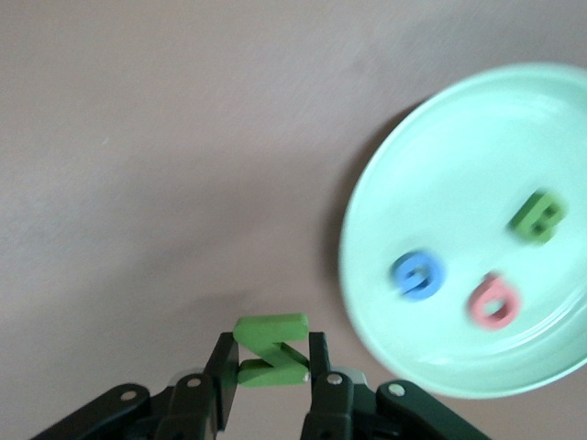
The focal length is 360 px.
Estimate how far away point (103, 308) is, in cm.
22.6
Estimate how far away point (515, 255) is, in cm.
23.1
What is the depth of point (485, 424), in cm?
26.3
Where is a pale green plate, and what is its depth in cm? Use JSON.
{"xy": [498, 137], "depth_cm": 21.2}
